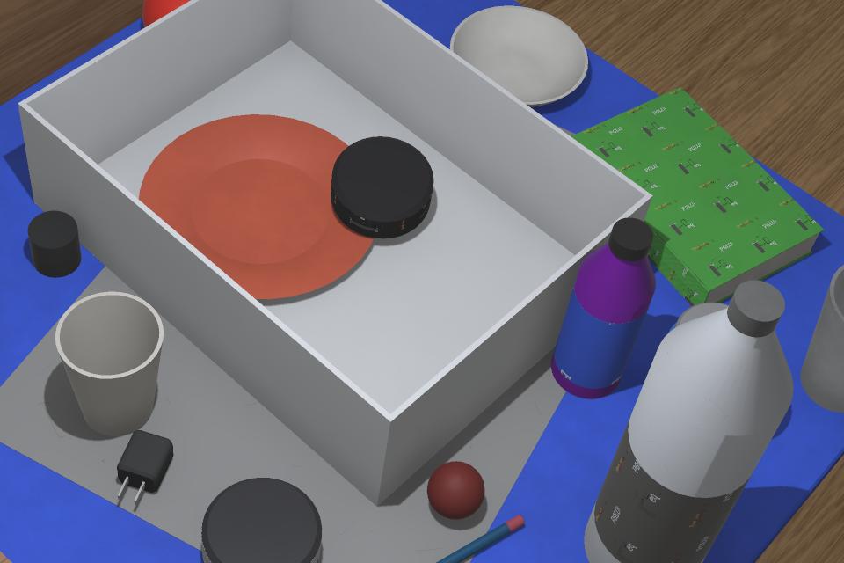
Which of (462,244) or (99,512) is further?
(462,244)

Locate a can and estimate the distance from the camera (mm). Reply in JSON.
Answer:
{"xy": [381, 187], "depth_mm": 1223}

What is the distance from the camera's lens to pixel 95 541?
1.06 meters

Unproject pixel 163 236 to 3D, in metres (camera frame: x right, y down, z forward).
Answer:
(-0.192, -0.034, 1.099)

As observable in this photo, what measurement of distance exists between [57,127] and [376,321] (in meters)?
0.30

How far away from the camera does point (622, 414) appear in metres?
1.18

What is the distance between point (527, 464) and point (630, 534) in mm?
138

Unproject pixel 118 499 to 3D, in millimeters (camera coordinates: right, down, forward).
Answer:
(-221, 158, 1075)

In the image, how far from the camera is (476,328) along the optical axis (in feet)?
3.97

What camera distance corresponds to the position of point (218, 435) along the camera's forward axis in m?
1.13

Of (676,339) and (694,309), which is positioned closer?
(676,339)

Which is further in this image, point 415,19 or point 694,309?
point 415,19

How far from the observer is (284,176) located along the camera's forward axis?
1282 mm

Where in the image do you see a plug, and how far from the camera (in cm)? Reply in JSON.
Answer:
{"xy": [144, 463], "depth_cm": 107.7}

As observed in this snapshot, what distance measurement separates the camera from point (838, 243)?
4.302ft

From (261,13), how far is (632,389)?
471 mm

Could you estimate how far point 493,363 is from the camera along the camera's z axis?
3.640 feet

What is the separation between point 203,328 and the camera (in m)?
1.14

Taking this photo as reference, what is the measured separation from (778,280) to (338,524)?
1.480ft
